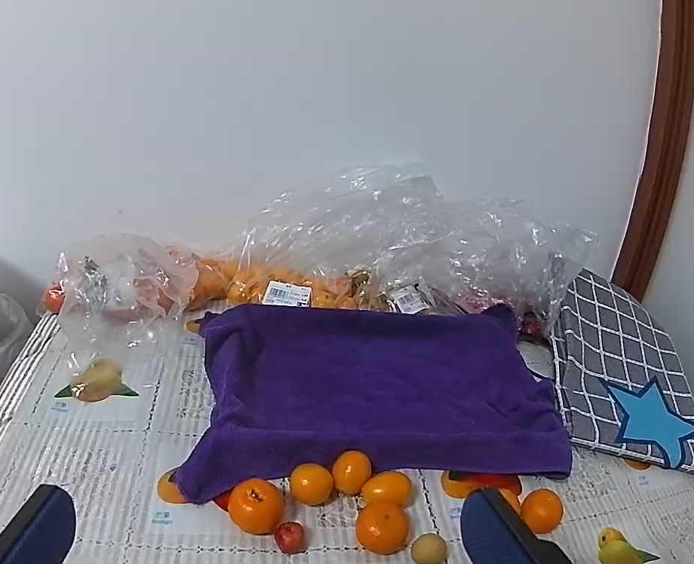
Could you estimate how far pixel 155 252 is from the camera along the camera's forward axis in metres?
0.52

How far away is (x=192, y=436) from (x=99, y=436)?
89 millimetres

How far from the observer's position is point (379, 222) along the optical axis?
25.32 inches

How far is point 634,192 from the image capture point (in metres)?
0.75

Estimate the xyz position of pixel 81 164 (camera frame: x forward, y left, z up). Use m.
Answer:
(0.570, 0.366, 0.182)

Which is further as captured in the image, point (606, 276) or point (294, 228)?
point (606, 276)

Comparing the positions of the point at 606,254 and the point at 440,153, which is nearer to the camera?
the point at 440,153

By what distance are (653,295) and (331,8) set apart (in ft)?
2.38

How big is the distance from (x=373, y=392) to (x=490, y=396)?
13.5 cm

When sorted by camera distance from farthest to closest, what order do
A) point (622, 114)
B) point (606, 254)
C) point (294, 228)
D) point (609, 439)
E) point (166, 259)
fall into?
point (606, 254), point (622, 114), point (294, 228), point (166, 259), point (609, 439)

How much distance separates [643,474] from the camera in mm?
414

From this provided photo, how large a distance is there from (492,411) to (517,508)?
0.422ft

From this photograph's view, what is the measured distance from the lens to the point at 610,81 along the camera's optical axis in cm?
64.8

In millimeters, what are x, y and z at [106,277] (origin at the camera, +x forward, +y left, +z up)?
(488, 276, 12)

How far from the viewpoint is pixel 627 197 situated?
29.56 inches

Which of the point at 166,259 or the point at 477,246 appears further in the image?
the point at 477,246

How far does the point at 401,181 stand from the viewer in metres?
0.66

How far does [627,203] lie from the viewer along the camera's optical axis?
75.6cm

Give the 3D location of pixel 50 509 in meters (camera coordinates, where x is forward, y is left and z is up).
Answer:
(0.078, 0.064, -0.049)

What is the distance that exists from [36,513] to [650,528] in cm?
51.2

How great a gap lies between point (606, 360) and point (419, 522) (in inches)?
14.81

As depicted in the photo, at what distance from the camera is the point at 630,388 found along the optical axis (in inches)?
20.44

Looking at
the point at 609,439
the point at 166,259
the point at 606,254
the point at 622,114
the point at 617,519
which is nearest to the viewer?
the point at 617,519
